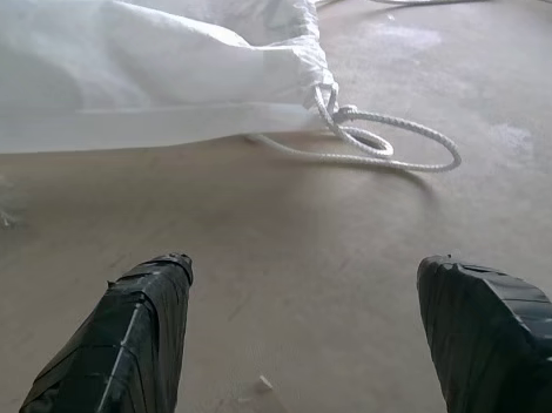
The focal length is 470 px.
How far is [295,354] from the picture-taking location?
5.31 inches

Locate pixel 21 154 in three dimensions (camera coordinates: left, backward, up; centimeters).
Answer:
(11.4, -20.5, 2.3)

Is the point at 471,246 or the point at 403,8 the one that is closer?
the point at 471,246

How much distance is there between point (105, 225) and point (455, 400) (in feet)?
0.450

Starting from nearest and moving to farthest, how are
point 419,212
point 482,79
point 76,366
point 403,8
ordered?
point 76,366, point 419,212, point 482,79, point 403,8

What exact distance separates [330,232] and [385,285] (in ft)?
0.097

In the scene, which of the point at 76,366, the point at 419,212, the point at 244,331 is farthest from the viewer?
the point at 419,212

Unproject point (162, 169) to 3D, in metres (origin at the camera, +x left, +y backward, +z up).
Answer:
(0.049, -0.201, 0.016)

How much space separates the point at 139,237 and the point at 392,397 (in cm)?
10.3

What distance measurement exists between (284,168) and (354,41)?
13.3cm

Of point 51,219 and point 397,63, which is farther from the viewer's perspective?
point 397,63

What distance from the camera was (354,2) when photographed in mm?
339

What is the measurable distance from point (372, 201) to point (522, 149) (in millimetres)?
75

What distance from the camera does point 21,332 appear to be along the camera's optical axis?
13.9 centimetres

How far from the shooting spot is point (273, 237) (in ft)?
0.562

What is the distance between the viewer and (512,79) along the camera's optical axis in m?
0.251

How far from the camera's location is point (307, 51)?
7.79 inches

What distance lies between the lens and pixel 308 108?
0.184m

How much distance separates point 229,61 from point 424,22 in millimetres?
174

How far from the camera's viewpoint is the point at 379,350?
13.5 cm

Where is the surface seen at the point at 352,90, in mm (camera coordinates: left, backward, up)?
(-40, -247, 60)

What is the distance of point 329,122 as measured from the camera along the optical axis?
184 millimetres

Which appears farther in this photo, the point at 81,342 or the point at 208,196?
the point at 208,196
